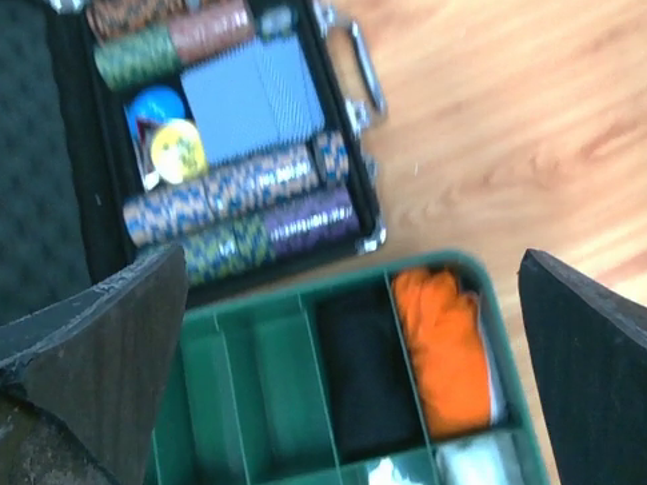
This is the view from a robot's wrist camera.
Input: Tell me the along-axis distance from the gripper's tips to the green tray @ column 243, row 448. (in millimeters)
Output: 32 millimeters
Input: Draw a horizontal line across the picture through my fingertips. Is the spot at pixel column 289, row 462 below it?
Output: yes
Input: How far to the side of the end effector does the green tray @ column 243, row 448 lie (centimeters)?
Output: left 7.8 centimeters
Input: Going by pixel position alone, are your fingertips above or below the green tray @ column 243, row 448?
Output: above
